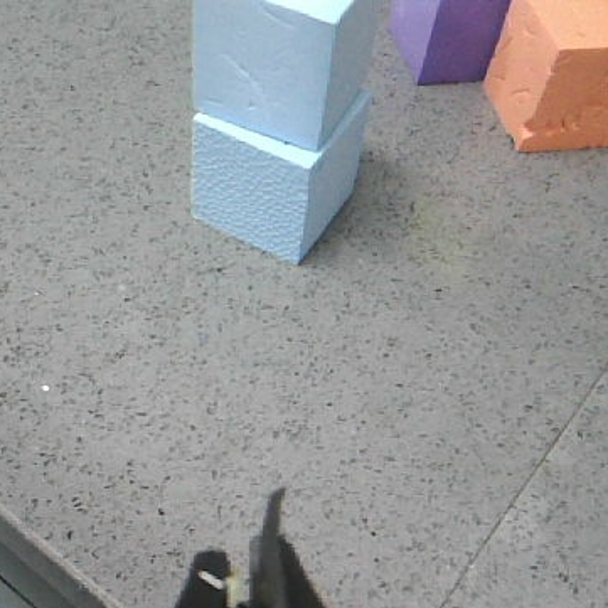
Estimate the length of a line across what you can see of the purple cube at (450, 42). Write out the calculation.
Actual size ≈ 5.8 cm
Endpoints: (396, 42), (496, 42)
Size in the image = 496 - 396 = 100 px
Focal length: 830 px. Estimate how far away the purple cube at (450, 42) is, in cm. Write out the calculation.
Distance = focal length × actual size / size in the image = 830 × 5.8 / 100 = 48.1 cm
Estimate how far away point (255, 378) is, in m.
0.357
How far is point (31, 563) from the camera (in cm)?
32.5
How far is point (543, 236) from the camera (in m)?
0.415
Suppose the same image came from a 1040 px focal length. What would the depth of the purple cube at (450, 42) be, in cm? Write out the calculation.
Distance = focal length × actual size / size in the image = 1040 × 5.8 / 100 = 60.3 cm
